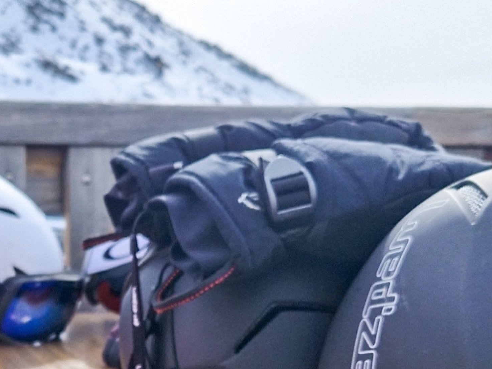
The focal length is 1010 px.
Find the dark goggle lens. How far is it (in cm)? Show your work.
Location: (40, 310)
Endpoints: (2, 332), (78, 286)
Size in the image = sqrt((78 - 2)^2 + (332 - 286)^2) = 89 px
Real size: about 11.8 cm
Distance = focal length * real size / size in the image = 1010 * 11.8 / 89 = 133.9 cm
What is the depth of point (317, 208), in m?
0.939
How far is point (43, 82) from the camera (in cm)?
165.1
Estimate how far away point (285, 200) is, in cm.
93.0
